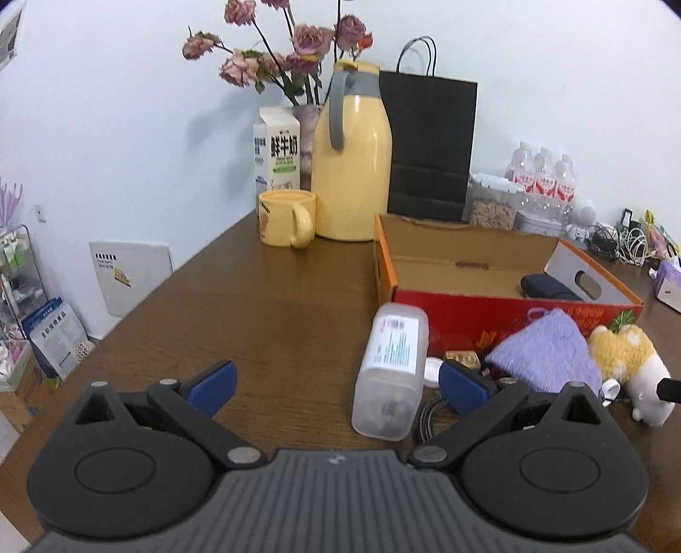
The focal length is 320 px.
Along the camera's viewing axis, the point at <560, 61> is 50 cm out.
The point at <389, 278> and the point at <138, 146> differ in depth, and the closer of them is the point at <389, 278>.
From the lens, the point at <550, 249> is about 45 cm away.
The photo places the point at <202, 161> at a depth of 76 cm.
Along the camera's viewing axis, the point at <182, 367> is 26 cm out.
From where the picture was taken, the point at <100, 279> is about 100 cm away.
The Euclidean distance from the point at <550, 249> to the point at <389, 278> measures 37 cm.
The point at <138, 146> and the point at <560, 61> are 120 cm apart.
